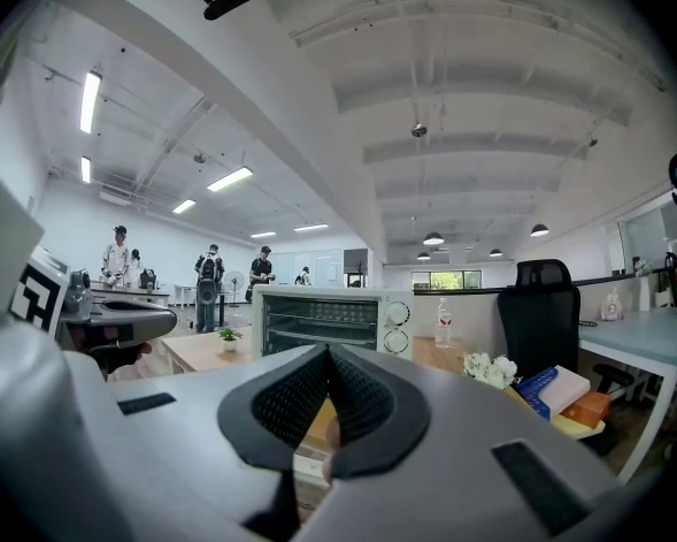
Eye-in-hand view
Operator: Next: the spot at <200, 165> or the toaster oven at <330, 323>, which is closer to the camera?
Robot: toaster oven at <330, 323>
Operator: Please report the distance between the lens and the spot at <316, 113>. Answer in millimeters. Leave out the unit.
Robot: 1490
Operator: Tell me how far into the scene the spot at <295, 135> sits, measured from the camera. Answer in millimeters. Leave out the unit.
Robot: 1211
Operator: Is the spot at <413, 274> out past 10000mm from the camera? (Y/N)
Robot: N
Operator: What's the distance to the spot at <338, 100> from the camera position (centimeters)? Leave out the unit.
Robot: 189.0
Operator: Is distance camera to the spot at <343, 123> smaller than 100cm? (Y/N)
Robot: N
